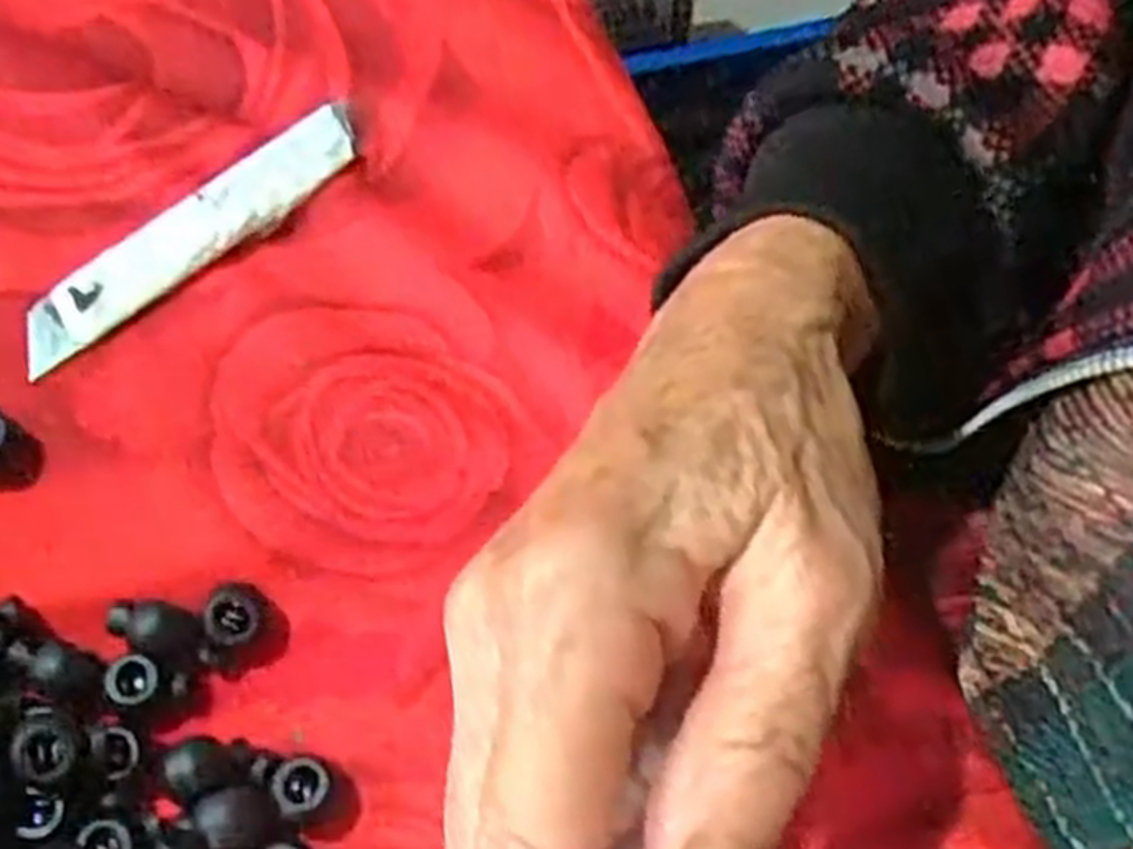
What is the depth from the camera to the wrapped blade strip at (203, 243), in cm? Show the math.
Opposite edges: (25, 352), (356, 131)
Physical size across the view: about 10.1 cm
Size in the image = sqrt((356 - 25)^2 + (352 - 131)^2) = 398 px
Focal length: about 1240 px
Distance = focal length * physical size / size in the image = 1240 * 10.1 / 398 = 31.5 cm
